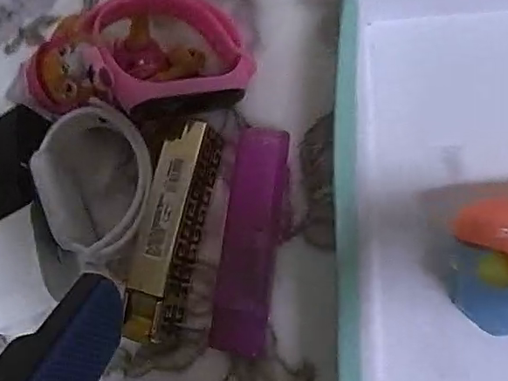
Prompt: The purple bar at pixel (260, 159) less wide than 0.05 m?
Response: yes

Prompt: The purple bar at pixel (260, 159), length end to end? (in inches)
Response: Roughly 3 in at its longest.

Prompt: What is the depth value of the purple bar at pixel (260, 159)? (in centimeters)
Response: 19 cm or so.

